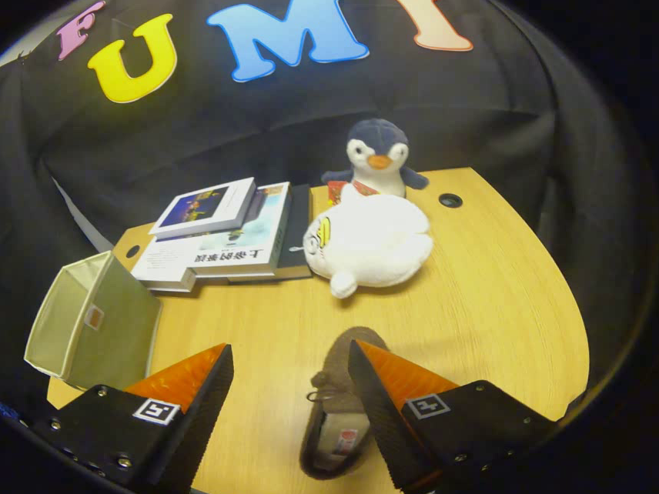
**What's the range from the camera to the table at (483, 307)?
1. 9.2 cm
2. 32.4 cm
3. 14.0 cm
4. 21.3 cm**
2

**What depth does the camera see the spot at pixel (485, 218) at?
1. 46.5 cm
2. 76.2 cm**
1

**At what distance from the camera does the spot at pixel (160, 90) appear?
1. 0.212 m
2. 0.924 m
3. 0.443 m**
3

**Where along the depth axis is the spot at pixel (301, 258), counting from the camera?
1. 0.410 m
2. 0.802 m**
1

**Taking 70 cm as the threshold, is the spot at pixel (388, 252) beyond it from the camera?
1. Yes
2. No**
2

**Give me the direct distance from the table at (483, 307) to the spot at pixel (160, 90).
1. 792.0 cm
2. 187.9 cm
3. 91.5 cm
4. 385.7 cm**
3

